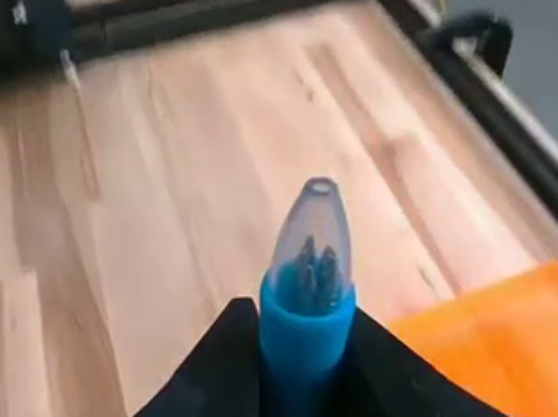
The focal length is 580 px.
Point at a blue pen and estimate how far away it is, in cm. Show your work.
Position in the image: (306, 290)
Opposite edges: (263, 360), (338, 360)
Size in the image = 338 - 263 = 75 px
Physical size ~ 1.0 cm
Distance = focal length * physical size / size in the image = 580 * 1.0 / 75 = 7.7 cm
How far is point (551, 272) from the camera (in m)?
0.335
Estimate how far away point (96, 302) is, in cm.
39.7
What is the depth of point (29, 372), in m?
0.369
